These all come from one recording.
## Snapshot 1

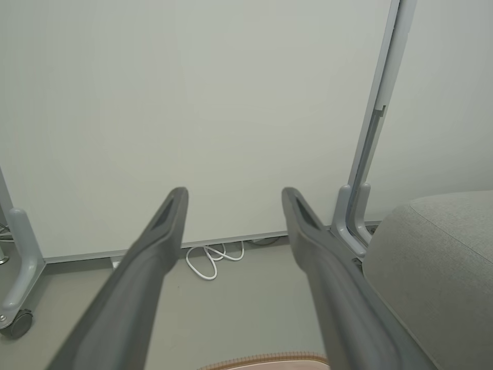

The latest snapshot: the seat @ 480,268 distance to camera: 39cm
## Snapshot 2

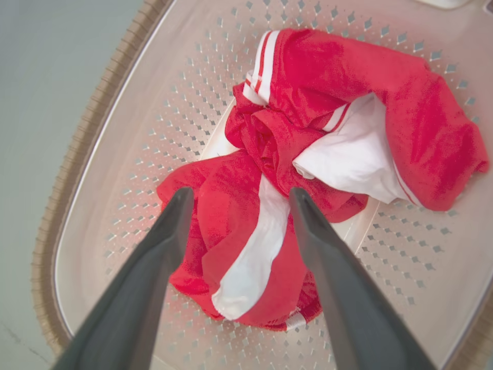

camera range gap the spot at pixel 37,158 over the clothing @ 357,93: 17cm
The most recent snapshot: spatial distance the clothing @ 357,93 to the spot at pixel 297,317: 19cm
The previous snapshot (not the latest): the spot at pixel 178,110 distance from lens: 61cm
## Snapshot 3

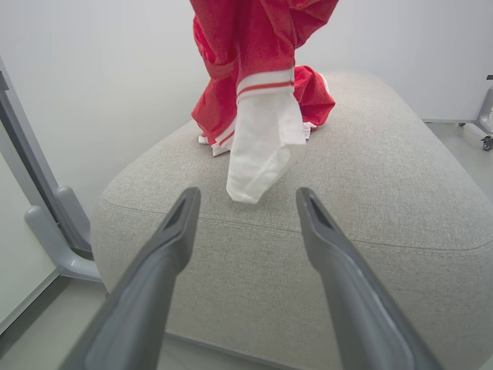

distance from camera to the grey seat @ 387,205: 26cm
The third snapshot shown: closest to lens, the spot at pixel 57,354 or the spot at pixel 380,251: The spot at pixel 380,251
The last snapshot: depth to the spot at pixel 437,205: 25cm
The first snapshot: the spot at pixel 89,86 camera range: 54cm
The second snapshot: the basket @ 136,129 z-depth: 19cm
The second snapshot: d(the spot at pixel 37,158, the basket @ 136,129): 25cm
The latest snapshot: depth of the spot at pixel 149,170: 38cm
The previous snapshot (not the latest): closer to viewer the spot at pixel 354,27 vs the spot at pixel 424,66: The spot at pixel 424,66
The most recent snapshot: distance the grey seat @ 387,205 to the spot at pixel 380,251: 5cm
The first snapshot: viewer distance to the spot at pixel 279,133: 70cm
